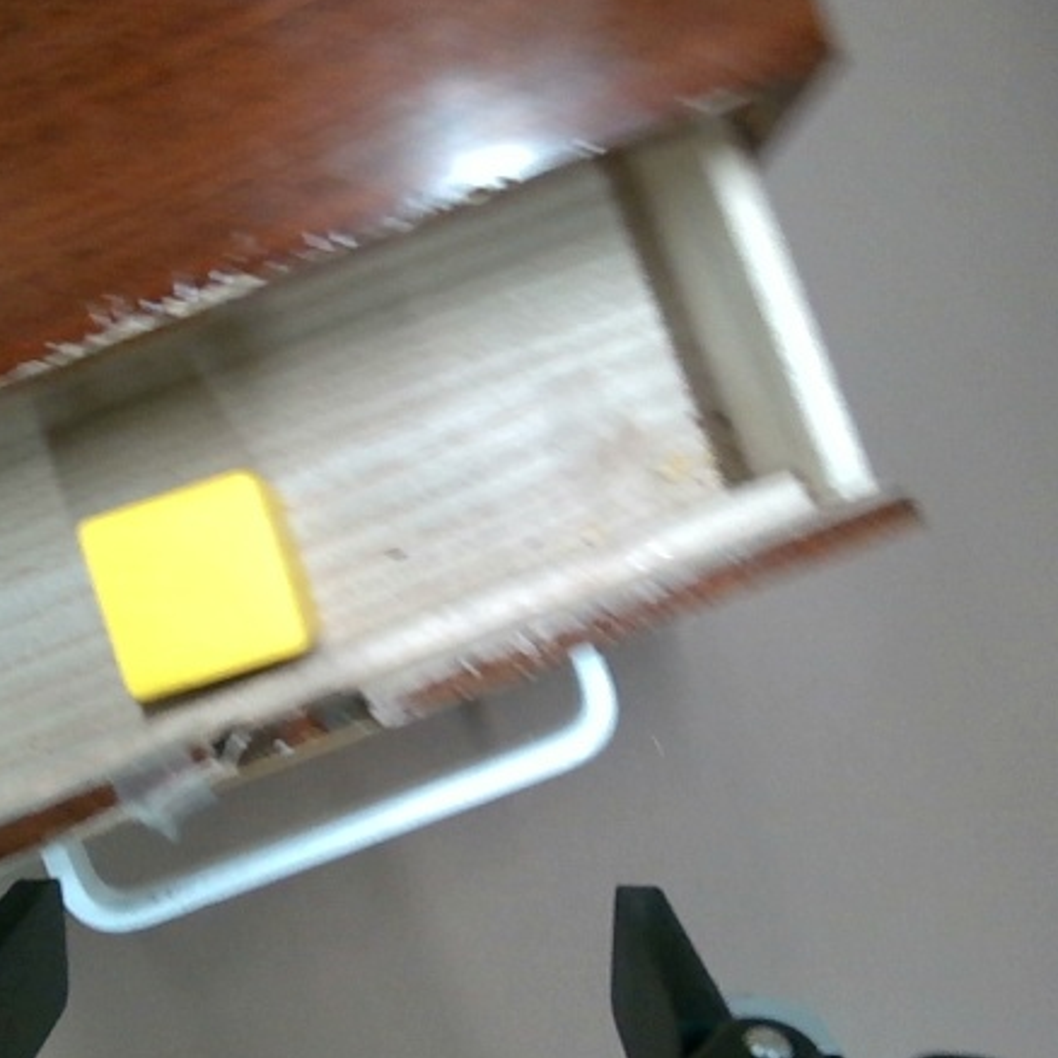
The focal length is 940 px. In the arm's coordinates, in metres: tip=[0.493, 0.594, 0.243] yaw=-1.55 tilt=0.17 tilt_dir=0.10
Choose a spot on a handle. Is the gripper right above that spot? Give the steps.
Handle: pixel (378, 820)
Going straight down, the gripper lands at: (372, 804)
Offset right in the picture ≈ 0.001 m
Offset up in the picture ≈ -0.004 m
Picture right, in the arm's axes = (cos(yaw), sin(yaw)) = (cos(-1.55), sin(-1.55)) = (0.021, -1.000)
Picture up, in the arm's axes = (-sin(yaw), cos(yaw)) = (1.000, 0.021)
Move = offset right * picture right + offset up * picture up = 0.001 * (0.021, -1.000) + (-0.004) * (1.000, 0.021) = (-0.004, -0.001) m
New position = tip + move = (0.493, 0.594) + (-0.004, -0.001) = (0.489, 0.593) m
Distance to move = sqrt((-0.004)^2 + (-0.001)^2) = 0.004 m
Lined up (within 0.02 m)? 0.004 < 0.02, so yes
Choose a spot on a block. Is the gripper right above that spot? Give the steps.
Block: pixel (192, 583)
Going straight down, the gripper lands at: (372, 804)
Offset right in the picture ≈ -0.045 m
Offset up in the picture ≈ 0.061 m
Picture right, in the arm's axes = (cos(yaw), sin(yaw)) = (cos(-1.55), sin(-1.55)) = (0.021, -1.000)
Picture up, in the arm's axes = (-sin(yaw), cos(yaw)) = (1.000, 0.021)
Move = offset right * picture right + offset up * picture up = -0.045 * (0.021, -1.000) + 0.061 * (1.000, 0.021) = (0.060, 0.046) m
New position = tip + move = (0.493, 0.594) + (0.060, 0.046) = (0.553, 0.640) m
Distance to move = sqrt(0.060^2 + 0.046^2) = 0.076 m
Lined up (within 0.02 m)? 0.076 >= 0.02, so no
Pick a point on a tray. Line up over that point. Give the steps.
Tray: pixel (479, 445)
Going straight down, the gripper lands at: (372, 804)
Offset right in the picture ≈ 0.032 m
Offset up in the picture ≈ 0.104 m
Picture right, in the arm's axes = (cos(yaw), sin(yaw)) = (cos(-1.55), sin(-1.55)) = (0.021, -1.000)
Picture up, in the arm's axes = (-sin(yaw), cos(yaw)) = (1.000, 0.021)
Move = offset right * picture right + offset up * picture up = 0.032 * (0.021, -1.000) + 0.104 * (1.000, 0.021) = (0.105, -0.030) m
New position = tip + move = (0.493, 0.594) + (0.105, -0.030) = (0.598, 0.564) m
Distance to move = sqrt(0.105^2 + (-0.030)^2) = 0.109 m
Lined up before the move (within 0.02 m)? 0.109 >= 0.02, so no
